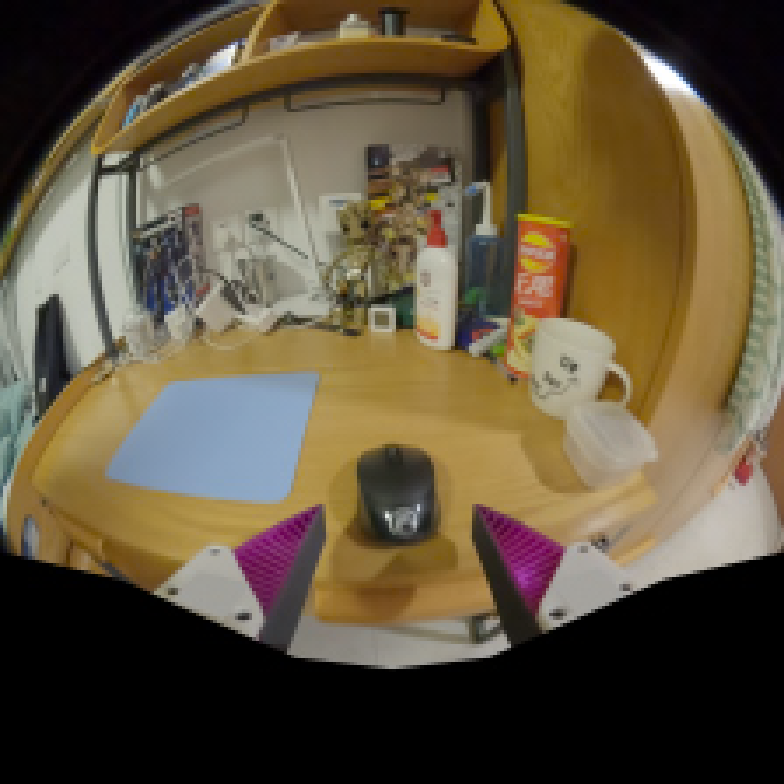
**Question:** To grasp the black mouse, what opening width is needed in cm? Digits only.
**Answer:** 4.9

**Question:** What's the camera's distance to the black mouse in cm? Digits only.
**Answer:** 18.9

